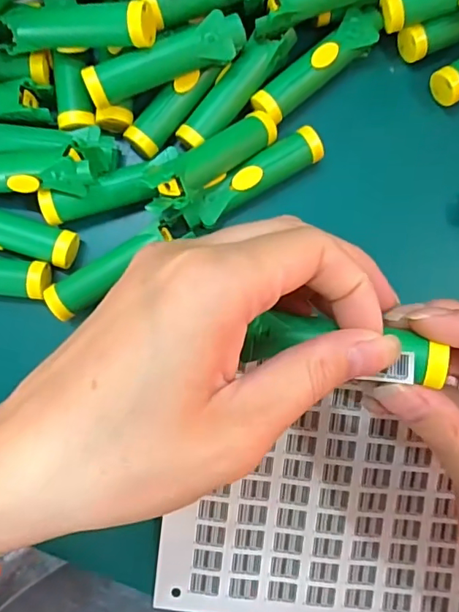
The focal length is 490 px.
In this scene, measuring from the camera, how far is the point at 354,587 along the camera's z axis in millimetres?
262

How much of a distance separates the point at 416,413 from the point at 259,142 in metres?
0.154

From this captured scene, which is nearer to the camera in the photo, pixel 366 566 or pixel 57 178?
pixel 57 178

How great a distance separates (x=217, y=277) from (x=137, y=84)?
0.508ft

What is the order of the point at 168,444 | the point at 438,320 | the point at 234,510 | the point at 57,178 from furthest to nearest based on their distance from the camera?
the point at 234,510
the point at 57,178
the point at 438,320
the point at 168,444

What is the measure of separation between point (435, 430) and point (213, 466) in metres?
0.089

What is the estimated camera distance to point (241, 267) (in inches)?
5.26

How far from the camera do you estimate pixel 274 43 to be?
248mm

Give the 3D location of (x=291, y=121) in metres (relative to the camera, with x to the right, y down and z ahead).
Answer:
(0.034, -0.101, 0.266)

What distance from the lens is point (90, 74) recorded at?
23.1 centimetres

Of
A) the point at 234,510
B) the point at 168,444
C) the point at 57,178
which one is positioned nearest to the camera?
the point at 168,444

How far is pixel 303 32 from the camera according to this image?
10.55 inches

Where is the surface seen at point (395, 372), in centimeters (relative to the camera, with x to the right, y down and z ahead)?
(5.8, 2.3, 17.4)

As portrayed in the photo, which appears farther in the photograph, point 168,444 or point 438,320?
point 438,320

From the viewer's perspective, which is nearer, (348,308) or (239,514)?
(348,308)

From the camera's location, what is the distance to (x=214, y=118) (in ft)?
0.842

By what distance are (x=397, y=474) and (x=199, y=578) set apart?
0.376ft

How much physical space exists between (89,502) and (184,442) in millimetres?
28

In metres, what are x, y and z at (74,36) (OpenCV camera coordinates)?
(-0.077, -0.133, 0.238)

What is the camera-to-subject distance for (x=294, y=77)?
0.833 feet

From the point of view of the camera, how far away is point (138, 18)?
218 millimetres

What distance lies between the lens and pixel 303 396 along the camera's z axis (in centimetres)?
14.8

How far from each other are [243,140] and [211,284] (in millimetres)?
143
